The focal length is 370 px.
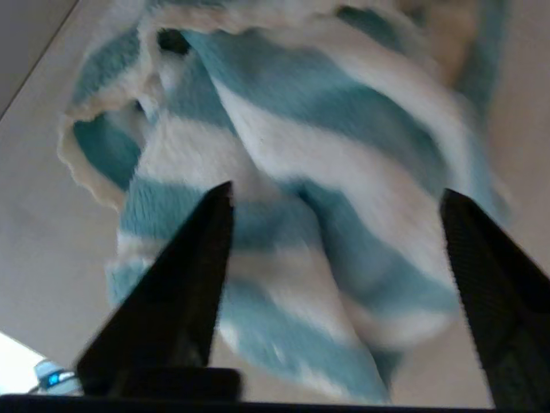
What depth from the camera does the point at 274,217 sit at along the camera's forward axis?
0.163 meters

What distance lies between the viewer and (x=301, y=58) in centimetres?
15.6

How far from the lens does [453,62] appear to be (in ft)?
0.684

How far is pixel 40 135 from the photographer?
219mm

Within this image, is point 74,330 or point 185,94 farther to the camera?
point 74,330

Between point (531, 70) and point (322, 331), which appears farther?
point (531, 70)

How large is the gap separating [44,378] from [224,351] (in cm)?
11.0

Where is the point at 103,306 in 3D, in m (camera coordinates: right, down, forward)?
(-0.100, 0.058, 0.226)

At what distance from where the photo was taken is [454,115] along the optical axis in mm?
147

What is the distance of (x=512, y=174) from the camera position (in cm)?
21.9

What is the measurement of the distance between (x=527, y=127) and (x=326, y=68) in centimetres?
14.9

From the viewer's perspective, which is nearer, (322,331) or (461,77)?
(322,331)

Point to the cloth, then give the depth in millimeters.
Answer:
[303,172], 158 millimeters

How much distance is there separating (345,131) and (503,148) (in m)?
0.129

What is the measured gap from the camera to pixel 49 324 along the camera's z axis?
22.7 cm

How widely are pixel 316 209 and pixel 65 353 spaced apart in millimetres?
177

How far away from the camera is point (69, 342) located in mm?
227

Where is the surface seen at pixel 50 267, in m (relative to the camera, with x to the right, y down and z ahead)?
(-0.129, 0.035, 0.225)
